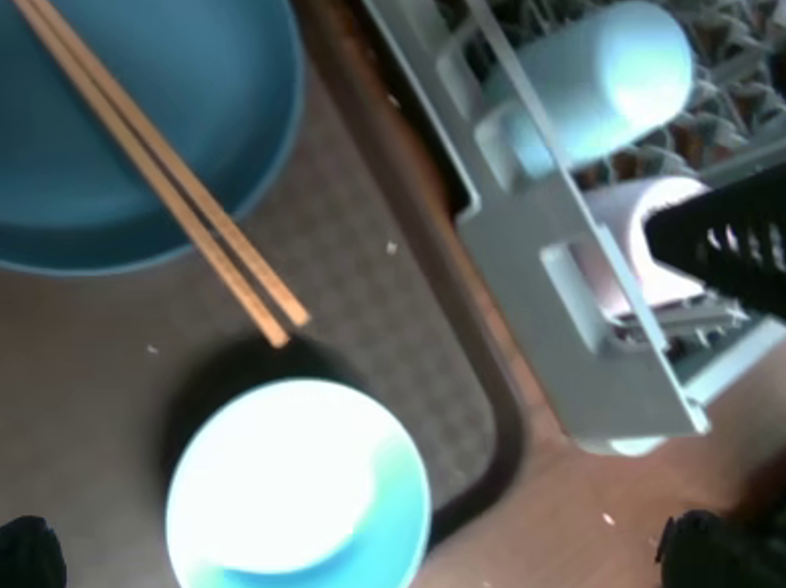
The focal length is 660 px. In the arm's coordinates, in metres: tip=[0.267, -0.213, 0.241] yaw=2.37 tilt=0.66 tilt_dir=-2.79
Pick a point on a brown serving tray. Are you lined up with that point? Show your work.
Brown serving tray: pixel (11, 389)
Going straight down, the gripper lands at: (204, 450)
Error right in the image: about -0.086 m
Error up in the image: about 0.027 m
Image right, in the arm's axes = (cos(yaw), sin(yaw)) = (cos(2.37), sin(2.37)) = (-0.717, 0.697)
Image up, in the arm's axes = (-sin(yaw), cos(yaw)) = (-0.697, -0.717)
Move = error right * image right + error up * image up = -0.086 * (-0.717, 0.697) + 0.027 * (-0.697, -0.717) = (0.043, -0.079) m
New position = tip + move = (0.267, -0.213) + (0.043, -0.079) = (0.310, -0.292) m
Length of the move = sqrt(0.043^2 + (-0.079)^2) = 0.090 m
Lined up (within 0.02 m)? 0.090 >= 0.02, so no
